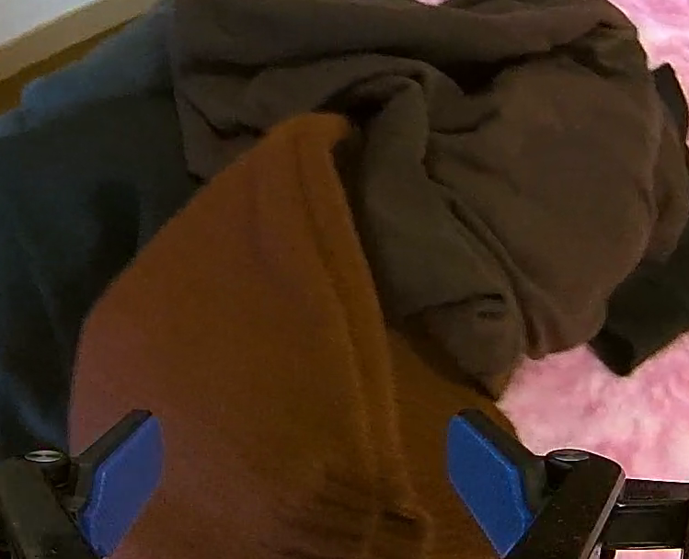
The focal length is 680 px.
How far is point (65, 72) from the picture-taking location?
0.317 meters

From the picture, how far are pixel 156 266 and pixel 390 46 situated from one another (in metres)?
0.145

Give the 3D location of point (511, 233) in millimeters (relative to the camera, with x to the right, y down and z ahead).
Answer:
(72, -20, 291)

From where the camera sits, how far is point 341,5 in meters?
0.290

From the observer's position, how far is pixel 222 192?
25.1 centimetres

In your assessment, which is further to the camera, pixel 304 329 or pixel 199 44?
pixel 199 44

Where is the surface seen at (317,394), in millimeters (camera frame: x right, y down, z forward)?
(-7, 33, 193)

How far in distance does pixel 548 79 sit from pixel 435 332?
0.532 ft

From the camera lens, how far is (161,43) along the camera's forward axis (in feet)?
1.001

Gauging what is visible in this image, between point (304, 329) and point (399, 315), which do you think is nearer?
point (304, 329)

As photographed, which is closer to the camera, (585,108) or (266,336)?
(266,336)

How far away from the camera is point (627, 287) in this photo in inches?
14.80

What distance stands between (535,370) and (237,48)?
23.3 centimetres

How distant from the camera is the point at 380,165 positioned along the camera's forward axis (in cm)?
26.4

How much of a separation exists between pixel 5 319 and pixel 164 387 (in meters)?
0.114

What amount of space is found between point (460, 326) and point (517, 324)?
0.100 ft

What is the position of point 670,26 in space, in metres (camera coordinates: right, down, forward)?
(0.289, -0.217, 0.525)

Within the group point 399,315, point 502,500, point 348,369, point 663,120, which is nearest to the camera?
point 502,500

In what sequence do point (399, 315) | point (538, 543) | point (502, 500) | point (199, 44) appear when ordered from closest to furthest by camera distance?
point (538, 543)
point (502, 500)
point (399, 315)
point (199, 44)

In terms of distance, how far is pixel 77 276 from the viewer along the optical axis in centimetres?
27.8

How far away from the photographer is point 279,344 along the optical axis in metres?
0.204

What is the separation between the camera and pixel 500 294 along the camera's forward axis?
0.245 meters

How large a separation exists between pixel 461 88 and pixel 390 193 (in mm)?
90
